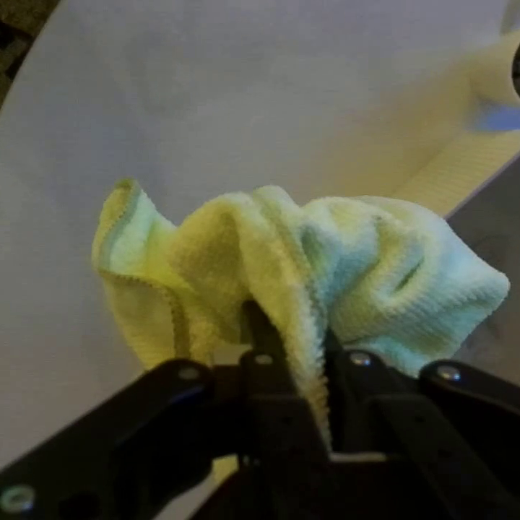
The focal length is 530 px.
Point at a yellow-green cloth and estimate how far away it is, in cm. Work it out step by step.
Position in the image: (358, 266)
Edges: (105, 288), (475, 327)
Size in pixels = √((475 - 105)² + (327 - 288)²) = 372 px
Real size ≈ 11.6 cm
Distance = focal length × real size / size in pixels = 530 × 11.6 / 372 = 16.5 cm
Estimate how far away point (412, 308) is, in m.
0.15
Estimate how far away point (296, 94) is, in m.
0.57
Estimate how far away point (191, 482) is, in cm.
12.0
